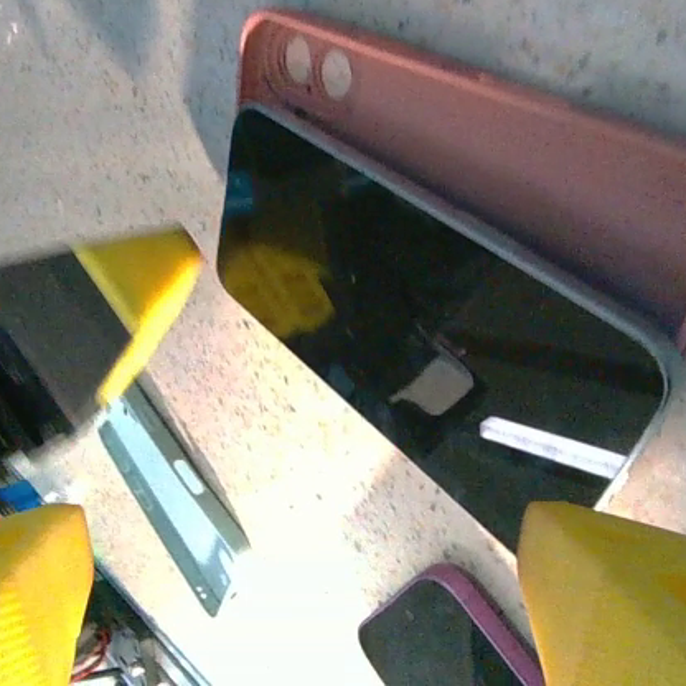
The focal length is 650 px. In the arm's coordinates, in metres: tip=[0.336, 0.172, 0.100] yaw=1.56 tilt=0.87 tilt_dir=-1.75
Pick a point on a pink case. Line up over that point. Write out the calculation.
Pink case: pixel (634, 208)
Where the gripper would land: (574, 376)
Error right in the image ≈ 0.002 m
Error up in the image ≈ 0.035 m
Image right, in the arm's axes = (cos(yaw), sin(yaw)) = (cos(1.56), sin(1.56)) = (0.011, 1.000)
Image up, in the arm's axes = (-sin(yaw), cos(yaw)) = (-1.000, 0.011)
Move = error right × image right + error up × image up = 0.002 × (0.011, 1.000) + 0.035 × (-1.000, 0.011) = (-0.035, 0.002) m
Target = tip + move = (0.336, 0.172) + (-0.035, 0.002) = (0.301, 0.174) m
Distance to move = √((-0.035)² + 0.002²) = 0.035 m
Lined up to begin with (within 0.02 m)? 0.035 ≥ 0.02, so no
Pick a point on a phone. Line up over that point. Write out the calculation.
Phone: pixel (432, 322)
Where the gripper would land: (574, 376)
Error right in the image ≈ -0.039 m
Error up in the image ≈ 0.002 m
Image right, in the arm's axes = (cos(yaw), sin(yaw)) = (cos(1.56), sin(1.56)) = (0.011, 1.000)
Image up, in the arm's axes = (-sin(yaw), cos(yaw)) = (-1.000, 0.011)
Move = error right × image right + error up × image up = -0.039 × (0.011, 1.000) + 0.002 × (-1.000, 0.011) = (-0.002, -0.039) m
Target = tip + move = (0.336, 0.172) + (-0.002, -0.039) = (0.334, 0.133) m
Distance to move = √((-0.002)² + (-0.039)²) = 0.039 m
Lined up to begin with (within 0.02 m)? 0.039 ≥ 0.02, so no
